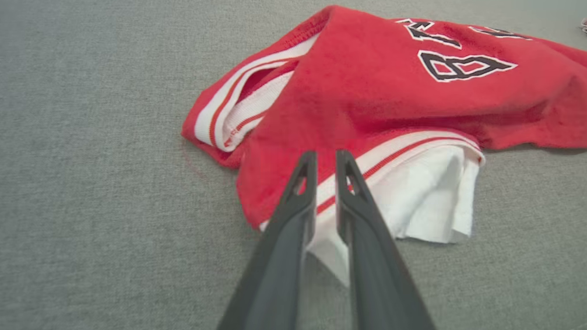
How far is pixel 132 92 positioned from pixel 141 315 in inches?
5.42

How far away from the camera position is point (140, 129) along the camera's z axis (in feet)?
0.59

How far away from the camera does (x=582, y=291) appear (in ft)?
0.54

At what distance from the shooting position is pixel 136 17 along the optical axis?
0.25 m

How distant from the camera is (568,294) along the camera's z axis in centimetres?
16.4

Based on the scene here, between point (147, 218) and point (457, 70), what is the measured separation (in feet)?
0.68

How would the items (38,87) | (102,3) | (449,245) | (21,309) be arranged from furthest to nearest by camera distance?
(102,3)
(38,87)
(449,245)
(21,309)

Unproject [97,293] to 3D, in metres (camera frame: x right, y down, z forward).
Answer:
(-0.089, 0.058, 0.137)

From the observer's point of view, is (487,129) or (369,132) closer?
(369,132)

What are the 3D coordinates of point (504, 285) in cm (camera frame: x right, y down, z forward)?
(12.5, 7.2, 16.1)

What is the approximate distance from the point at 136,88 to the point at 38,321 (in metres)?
0.14

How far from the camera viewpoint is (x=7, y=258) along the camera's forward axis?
0.14 metres

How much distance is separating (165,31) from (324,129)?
0.18m

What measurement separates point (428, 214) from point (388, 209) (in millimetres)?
37

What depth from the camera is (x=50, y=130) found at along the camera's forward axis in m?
0.17

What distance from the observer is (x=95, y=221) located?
15.0 centimetres

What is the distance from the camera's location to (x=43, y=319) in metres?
0.13

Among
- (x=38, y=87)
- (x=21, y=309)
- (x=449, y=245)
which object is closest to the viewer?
(x=21, y=309)

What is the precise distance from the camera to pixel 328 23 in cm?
15.4

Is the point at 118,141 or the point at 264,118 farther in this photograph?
the point at 118,141

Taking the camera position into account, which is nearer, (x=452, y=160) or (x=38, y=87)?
(x=452, y=160)

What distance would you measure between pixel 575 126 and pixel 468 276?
157 millimetres

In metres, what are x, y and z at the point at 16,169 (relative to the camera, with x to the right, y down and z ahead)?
(-0.150, 0.003, 0.160)
